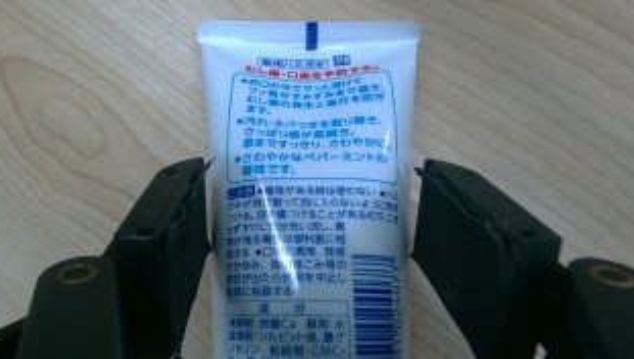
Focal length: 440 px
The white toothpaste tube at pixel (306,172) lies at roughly ten centimetres from the camera.
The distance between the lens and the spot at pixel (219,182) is nine centimetres.
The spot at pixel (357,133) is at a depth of eleven centimetres.
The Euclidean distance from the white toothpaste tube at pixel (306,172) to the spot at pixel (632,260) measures nine centimetres.
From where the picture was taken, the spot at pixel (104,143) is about twelve centimetres away.
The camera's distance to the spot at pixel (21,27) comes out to thirteen centimetres.
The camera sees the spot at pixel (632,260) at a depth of thirteen centimetres.
